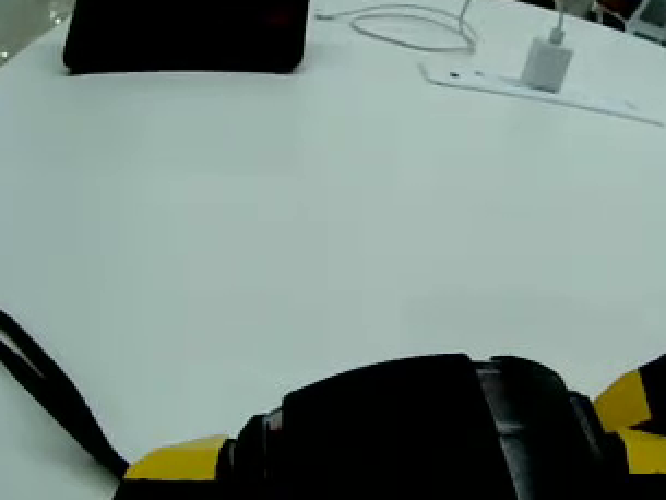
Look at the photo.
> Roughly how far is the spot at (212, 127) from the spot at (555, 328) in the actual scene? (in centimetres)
About 24.6 cm.
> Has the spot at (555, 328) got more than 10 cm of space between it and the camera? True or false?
True.
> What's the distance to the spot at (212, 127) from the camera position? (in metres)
About 0.304 m.
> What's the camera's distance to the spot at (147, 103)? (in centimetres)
About 32.3 cm.
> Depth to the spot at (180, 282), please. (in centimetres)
About 20.3 cm.
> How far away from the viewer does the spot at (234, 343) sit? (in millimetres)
About 182 mm.
